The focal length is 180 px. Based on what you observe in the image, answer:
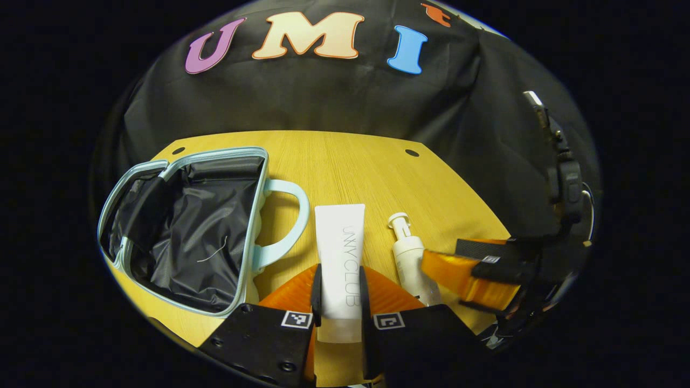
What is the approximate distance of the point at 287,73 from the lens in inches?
16.08

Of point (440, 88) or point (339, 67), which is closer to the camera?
point (339, 67)

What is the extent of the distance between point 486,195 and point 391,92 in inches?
26.89

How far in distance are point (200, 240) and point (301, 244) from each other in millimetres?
155

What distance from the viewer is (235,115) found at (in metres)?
0.474

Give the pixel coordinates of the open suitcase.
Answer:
(183, 226)

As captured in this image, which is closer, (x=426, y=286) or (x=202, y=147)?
(x=426, y=286)

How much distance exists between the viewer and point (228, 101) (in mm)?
422

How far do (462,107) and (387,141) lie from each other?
19.69 inches

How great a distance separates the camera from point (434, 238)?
26.7 centimetres

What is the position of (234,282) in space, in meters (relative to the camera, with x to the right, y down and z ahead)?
(-0.128, 0.113, 0.149)

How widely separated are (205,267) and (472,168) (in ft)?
3.226

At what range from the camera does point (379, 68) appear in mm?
445

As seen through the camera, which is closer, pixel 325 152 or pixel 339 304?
pixel 339 304

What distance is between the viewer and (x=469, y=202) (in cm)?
37.9

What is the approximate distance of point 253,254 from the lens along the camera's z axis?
14.8 centimetres

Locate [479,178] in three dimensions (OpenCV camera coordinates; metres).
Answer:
(0.646, -0.102, 0.631)

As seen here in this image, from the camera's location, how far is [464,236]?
27.7 centimetres
